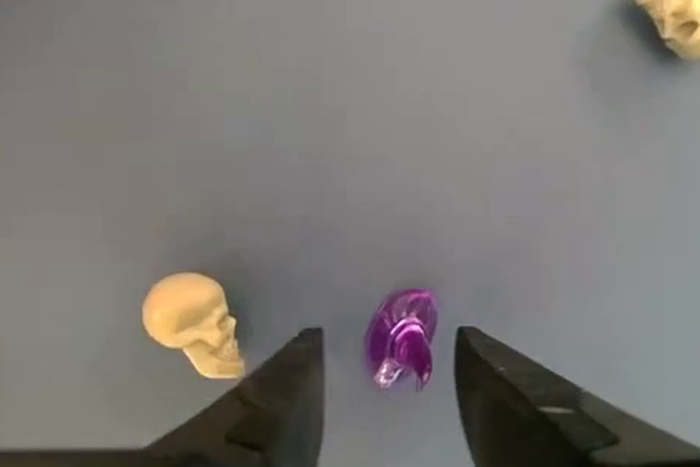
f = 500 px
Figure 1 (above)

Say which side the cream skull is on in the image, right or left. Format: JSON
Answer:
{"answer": "left"}
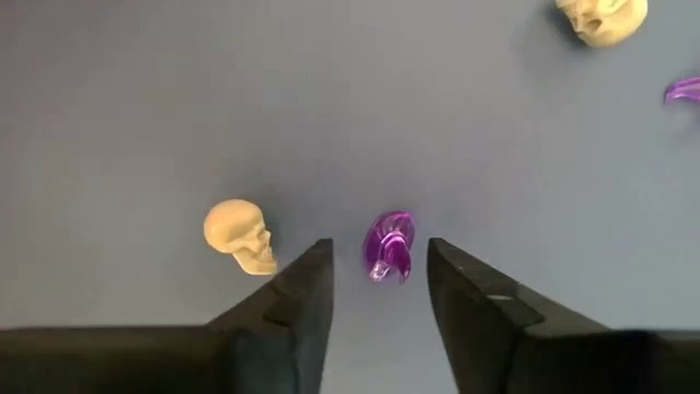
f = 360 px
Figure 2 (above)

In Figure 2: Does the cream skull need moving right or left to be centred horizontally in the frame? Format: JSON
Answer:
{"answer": "right"}
